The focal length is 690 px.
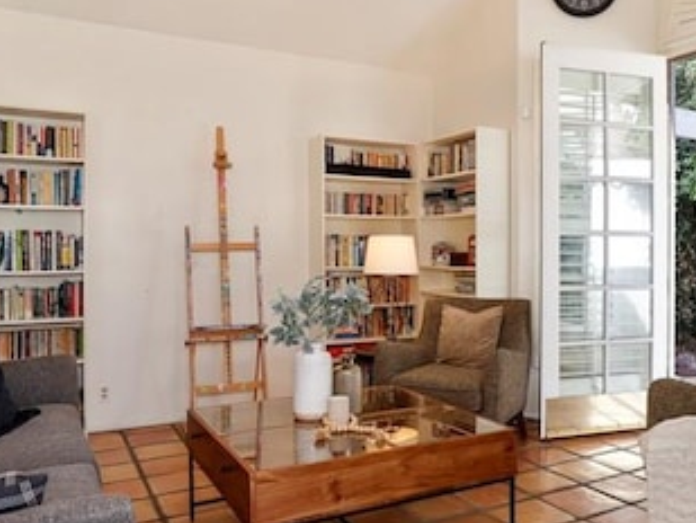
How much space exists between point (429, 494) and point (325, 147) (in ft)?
9.59

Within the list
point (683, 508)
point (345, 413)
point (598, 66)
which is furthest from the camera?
point (598, 66)

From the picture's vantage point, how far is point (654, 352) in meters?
4.07

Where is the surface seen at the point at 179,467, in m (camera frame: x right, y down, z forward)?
(-0.83, 1.04, 3.63)

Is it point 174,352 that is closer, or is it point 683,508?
point 683,508

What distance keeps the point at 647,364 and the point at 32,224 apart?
380 centimetres

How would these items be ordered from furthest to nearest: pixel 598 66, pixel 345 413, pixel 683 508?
pixel 598 66 > pixel 345 413 > pixel 683 508

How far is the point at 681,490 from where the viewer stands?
189 centimetres

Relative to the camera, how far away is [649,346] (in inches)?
161

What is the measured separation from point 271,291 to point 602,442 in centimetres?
239

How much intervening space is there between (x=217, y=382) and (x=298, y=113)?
1.90 metres

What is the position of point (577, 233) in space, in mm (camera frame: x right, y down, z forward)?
(1377, -169, 3998)

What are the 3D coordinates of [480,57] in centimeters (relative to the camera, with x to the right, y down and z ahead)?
(91, -138, 460)

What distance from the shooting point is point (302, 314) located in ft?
8.76

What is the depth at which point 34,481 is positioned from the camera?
5.16 feet

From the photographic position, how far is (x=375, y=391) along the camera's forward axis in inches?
125

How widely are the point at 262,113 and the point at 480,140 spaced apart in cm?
153

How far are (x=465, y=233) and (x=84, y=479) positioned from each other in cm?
317

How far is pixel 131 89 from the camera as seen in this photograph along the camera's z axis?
14.8 feet

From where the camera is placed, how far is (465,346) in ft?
12.8

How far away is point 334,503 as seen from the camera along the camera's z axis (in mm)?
2146

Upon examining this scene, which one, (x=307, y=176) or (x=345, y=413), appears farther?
(x=307, y=176)

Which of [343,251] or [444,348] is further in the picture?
[343,251]
